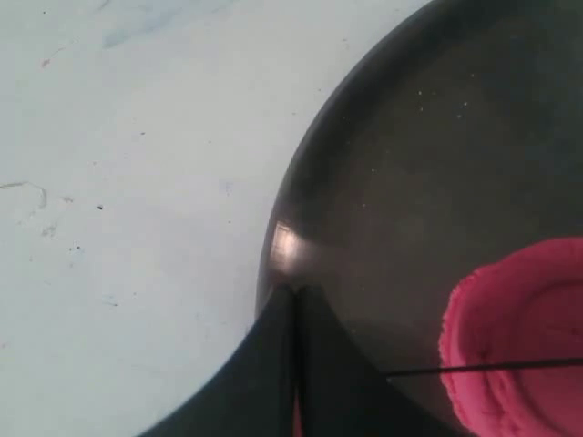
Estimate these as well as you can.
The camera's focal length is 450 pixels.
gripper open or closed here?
Can't tell for sure, since only a dark pointed shape shows at the bottom edge.
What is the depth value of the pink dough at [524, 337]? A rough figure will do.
11 centimetres
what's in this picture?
A dark round dish on a marked white surface, with a pinkish-red round thing in it, a thin black rod crossing over it and a dark pointed shape at the bottom.
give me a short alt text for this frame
A round pinkish-red item on a dark round dish, on a scuffed white surface.
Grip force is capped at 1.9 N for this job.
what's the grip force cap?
1.9 N
